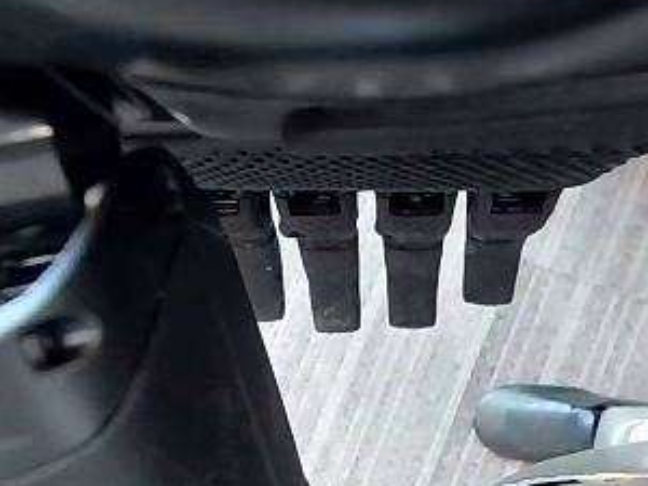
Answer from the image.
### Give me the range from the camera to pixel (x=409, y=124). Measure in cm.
6.8 centimeters

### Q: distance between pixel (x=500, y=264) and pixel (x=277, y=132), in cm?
9.2 centimeters

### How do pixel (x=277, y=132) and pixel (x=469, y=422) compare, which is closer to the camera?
Pixel (x=277, y=132)

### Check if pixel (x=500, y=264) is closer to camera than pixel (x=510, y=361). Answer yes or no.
Yes

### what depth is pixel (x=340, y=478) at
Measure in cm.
59.1 centimeters

